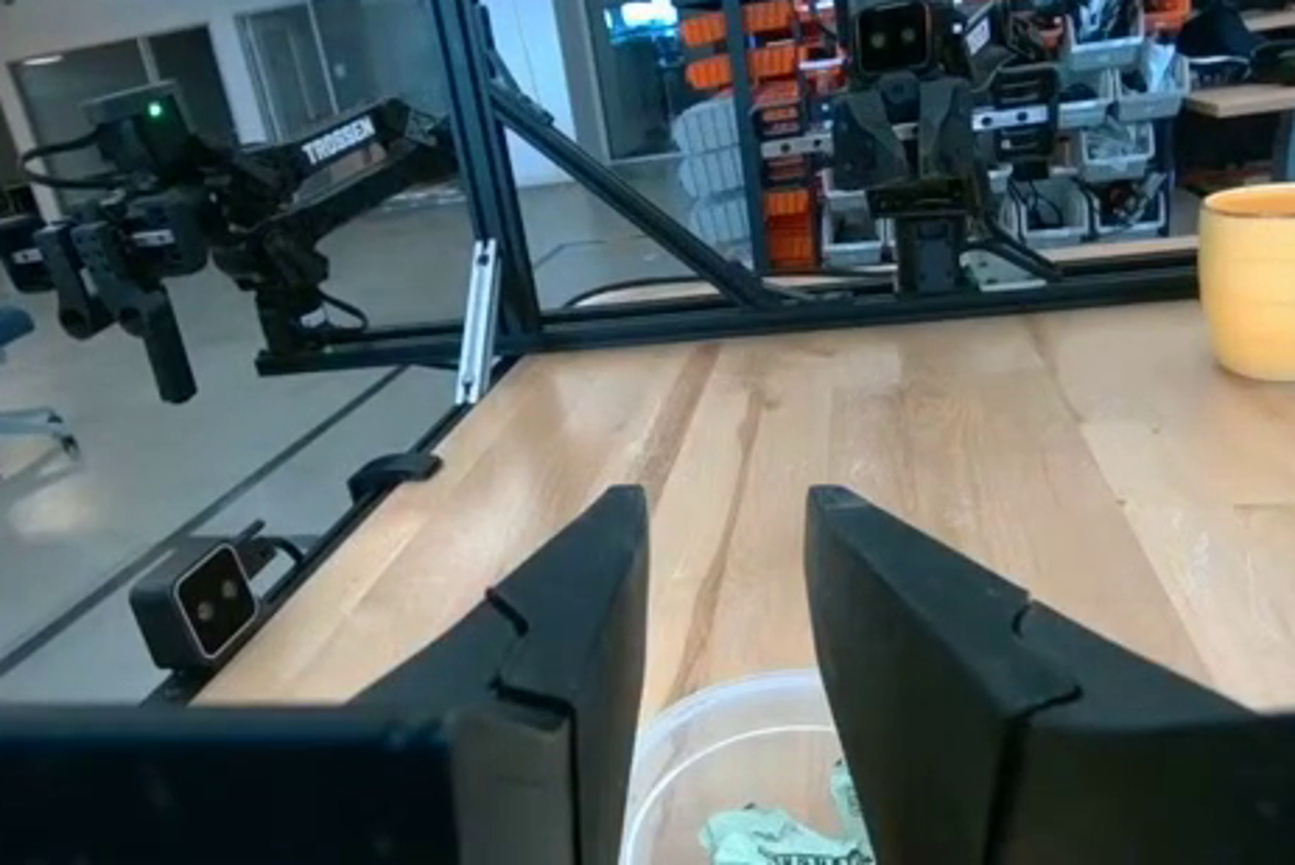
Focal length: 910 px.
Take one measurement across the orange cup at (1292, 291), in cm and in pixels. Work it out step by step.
Physical span ≈ 11.9 cm
Edge pixels: (1292, 183), (1292, 379)
Apparent span = 379 - 183 = 196 px
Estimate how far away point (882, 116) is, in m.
0.548
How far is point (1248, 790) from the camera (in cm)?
3.9
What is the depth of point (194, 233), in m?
0.759
